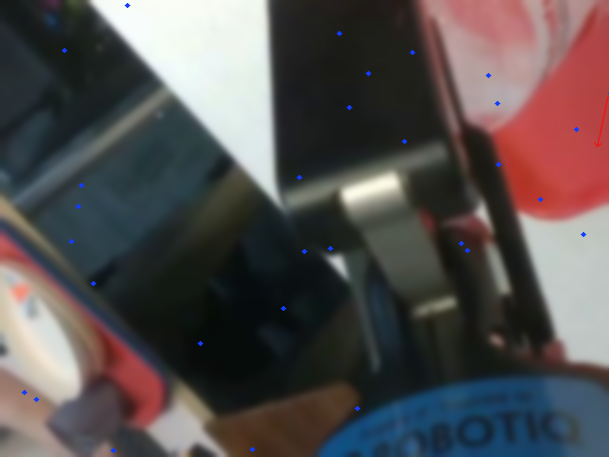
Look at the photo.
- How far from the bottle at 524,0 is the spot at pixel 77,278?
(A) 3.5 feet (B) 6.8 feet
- A
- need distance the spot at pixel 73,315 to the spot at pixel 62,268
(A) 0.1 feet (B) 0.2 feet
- B
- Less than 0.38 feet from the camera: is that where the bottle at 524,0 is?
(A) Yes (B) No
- B
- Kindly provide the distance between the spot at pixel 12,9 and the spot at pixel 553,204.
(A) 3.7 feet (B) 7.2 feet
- A
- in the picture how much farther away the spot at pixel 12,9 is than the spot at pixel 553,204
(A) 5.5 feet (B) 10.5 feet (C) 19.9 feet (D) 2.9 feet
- D
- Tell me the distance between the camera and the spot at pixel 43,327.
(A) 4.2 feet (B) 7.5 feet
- A
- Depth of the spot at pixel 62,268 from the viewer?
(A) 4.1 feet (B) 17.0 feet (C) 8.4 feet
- A
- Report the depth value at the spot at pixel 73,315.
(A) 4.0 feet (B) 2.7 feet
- A
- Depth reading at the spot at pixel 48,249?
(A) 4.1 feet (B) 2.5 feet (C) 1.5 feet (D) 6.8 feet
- A
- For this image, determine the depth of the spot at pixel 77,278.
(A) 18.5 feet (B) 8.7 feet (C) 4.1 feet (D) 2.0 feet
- C
